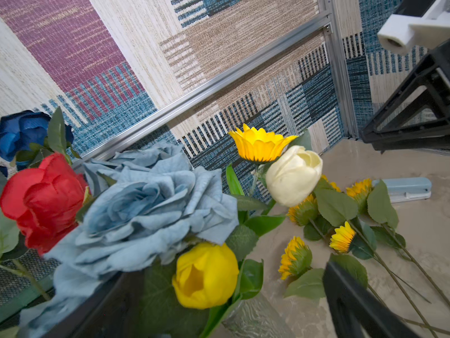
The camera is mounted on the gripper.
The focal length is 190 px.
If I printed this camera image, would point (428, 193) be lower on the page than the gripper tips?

no

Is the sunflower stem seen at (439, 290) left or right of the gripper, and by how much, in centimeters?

right: 30.9cm

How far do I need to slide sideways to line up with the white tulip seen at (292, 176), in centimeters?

right: 4.0cm

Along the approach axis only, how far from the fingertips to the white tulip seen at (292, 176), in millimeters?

roughly 57mm

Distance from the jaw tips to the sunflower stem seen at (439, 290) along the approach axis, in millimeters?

roughly 114mm

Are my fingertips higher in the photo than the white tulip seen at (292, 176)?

no

